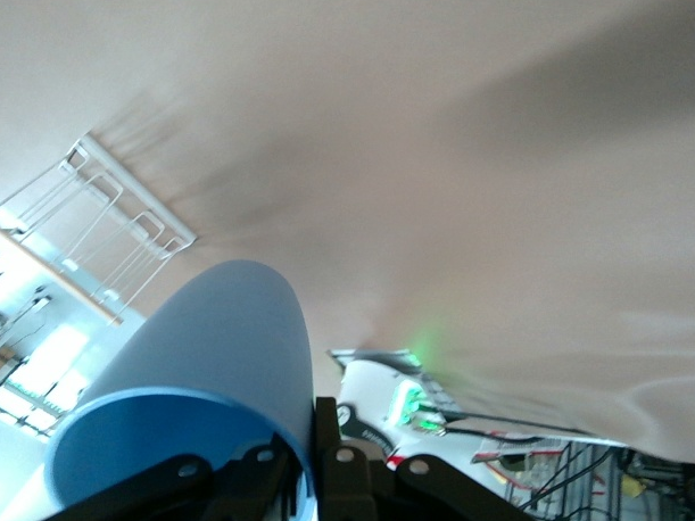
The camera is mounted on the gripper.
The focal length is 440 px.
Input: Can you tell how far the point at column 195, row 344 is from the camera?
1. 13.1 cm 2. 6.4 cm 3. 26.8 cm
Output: 1
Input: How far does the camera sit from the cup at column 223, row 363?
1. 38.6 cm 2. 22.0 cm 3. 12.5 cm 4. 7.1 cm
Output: 3
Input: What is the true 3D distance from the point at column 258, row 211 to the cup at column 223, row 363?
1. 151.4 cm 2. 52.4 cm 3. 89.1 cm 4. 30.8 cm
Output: 2
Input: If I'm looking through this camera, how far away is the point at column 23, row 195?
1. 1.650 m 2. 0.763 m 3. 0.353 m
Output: 2
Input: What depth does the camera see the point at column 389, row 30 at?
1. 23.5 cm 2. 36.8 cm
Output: 2
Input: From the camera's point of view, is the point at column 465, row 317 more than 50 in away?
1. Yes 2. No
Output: 2
